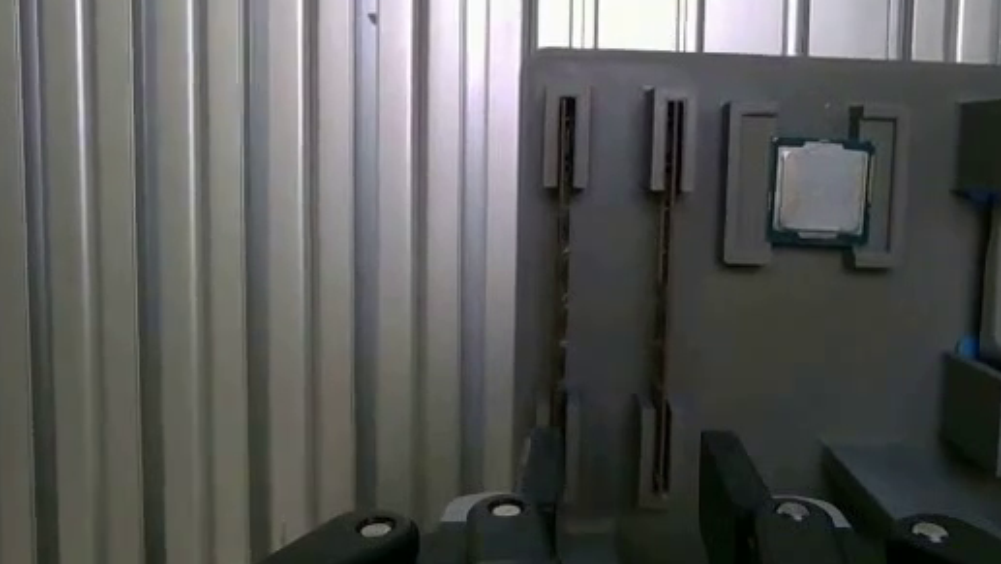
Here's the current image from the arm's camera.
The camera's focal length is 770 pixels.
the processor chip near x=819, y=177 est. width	3.5 cm
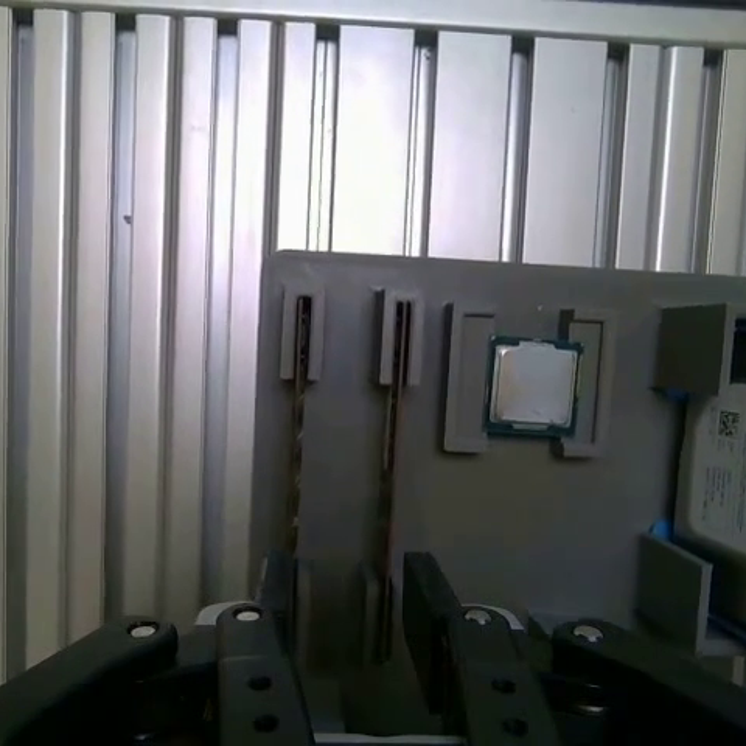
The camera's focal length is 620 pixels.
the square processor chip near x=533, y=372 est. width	3.4 cm
